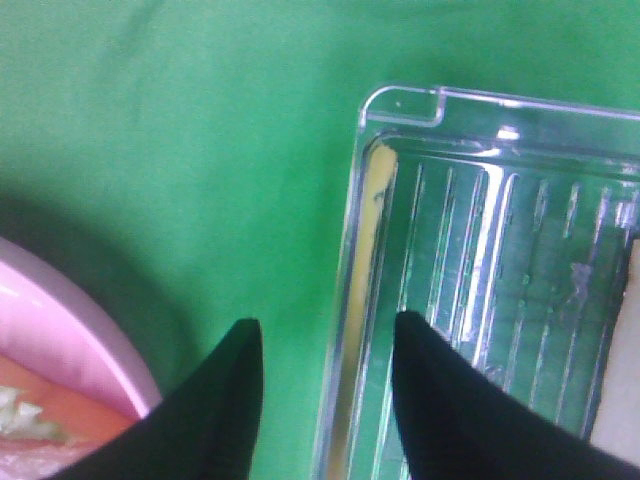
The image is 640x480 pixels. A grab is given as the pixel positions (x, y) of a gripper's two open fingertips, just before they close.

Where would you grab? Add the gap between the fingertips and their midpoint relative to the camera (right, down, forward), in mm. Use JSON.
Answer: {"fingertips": [[380, 70], [421, 165]], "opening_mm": 32, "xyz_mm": [26, -33, 158]}

